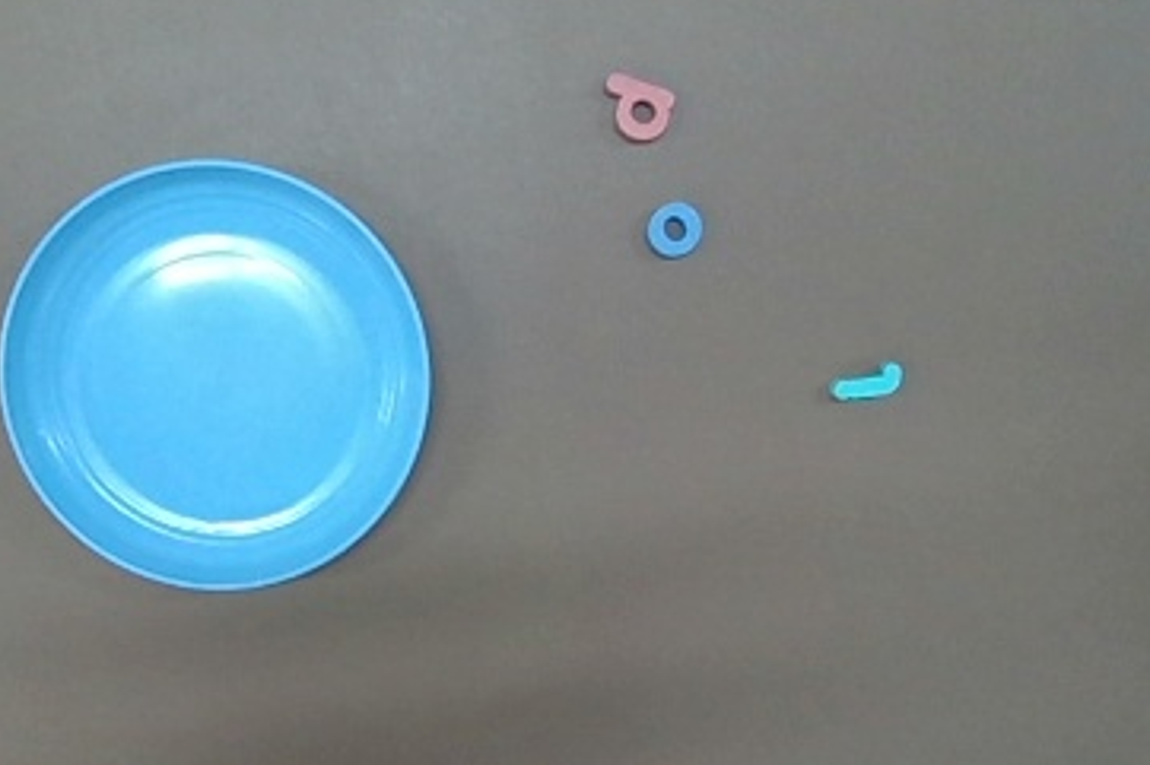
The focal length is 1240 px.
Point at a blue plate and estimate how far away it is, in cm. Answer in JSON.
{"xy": [217, 369], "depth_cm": 58.1}
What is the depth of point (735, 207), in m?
0.58
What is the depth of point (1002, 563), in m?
0.61
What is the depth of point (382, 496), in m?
0.58
